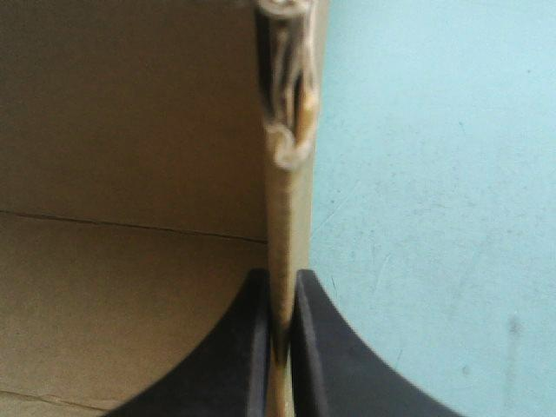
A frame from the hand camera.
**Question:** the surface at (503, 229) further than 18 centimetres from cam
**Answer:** Yes.

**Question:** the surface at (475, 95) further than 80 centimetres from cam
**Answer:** No.

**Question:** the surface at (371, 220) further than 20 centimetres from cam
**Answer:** Yes.

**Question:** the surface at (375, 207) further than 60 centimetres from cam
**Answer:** No.

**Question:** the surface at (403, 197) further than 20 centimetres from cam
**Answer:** Yes.

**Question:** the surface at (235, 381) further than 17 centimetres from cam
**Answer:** No.

